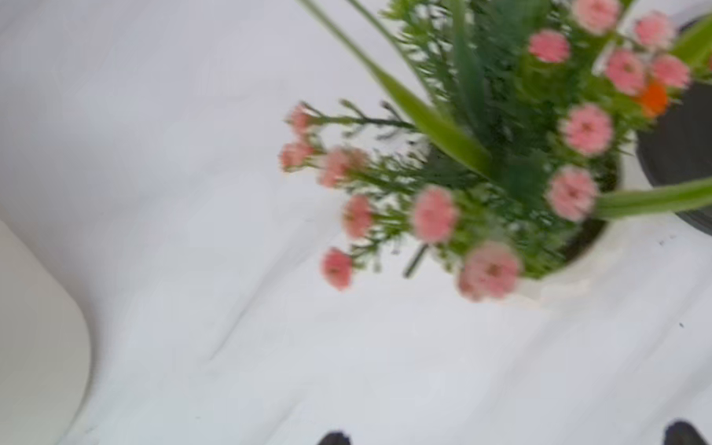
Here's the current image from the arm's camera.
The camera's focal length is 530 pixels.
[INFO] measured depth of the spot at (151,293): 0.32 meters
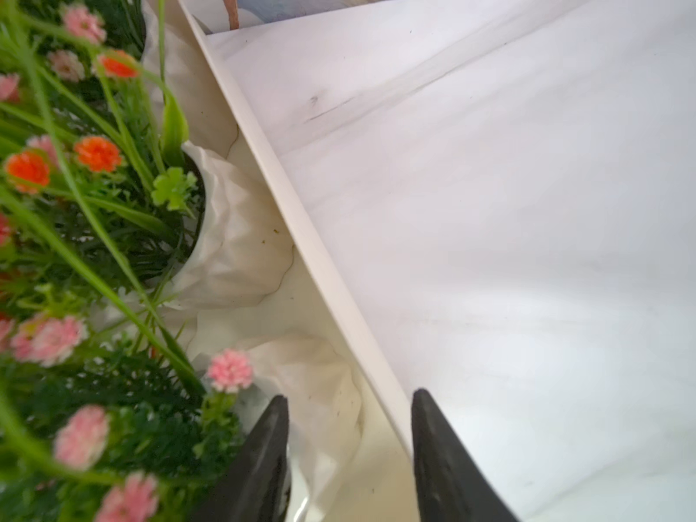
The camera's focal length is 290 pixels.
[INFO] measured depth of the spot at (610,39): 0.17 meters
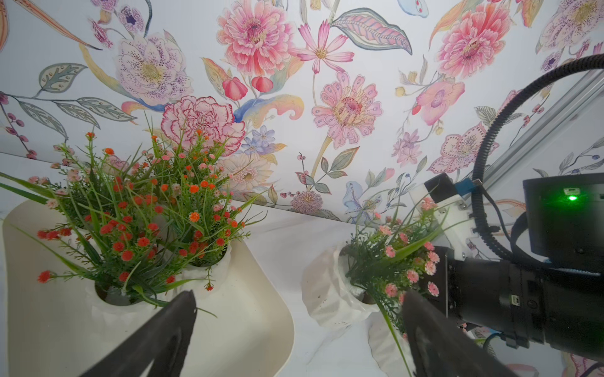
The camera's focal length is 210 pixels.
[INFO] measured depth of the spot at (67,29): 0.32 meters
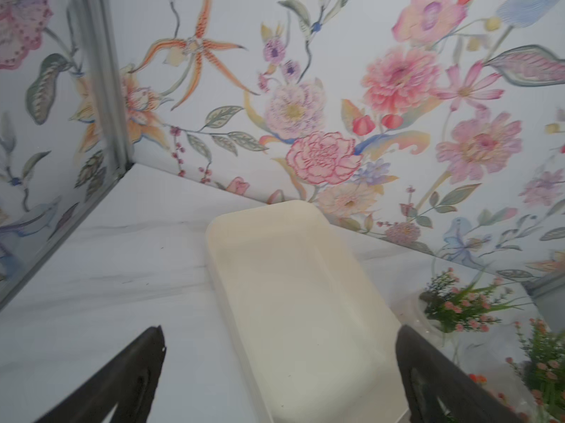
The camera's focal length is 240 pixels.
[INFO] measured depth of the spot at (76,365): 0.31 meters
